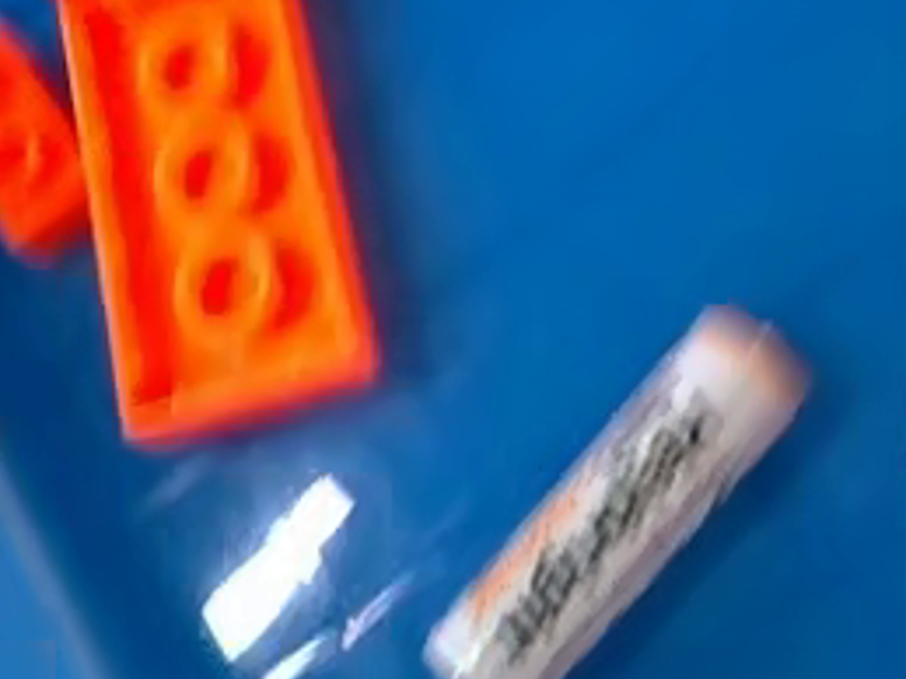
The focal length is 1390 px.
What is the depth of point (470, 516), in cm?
15.7
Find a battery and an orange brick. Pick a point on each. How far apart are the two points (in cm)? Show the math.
Battery: at (711, 411), depth ~ 13.8 cm
Orange brick: at (222, 222), depth ~ 17.1 cm
Gap in the image plane ~ 5.5 cm
Depth gap = 17.1 - 13.8 = 3.3 cm
Total distance = sqrt(gap in the image plane**2 + depth gap**2) = sqrt(5.5**2 + 3.3**2) = 6.4 cm
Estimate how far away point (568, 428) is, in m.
0.156
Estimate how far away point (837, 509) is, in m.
0.142
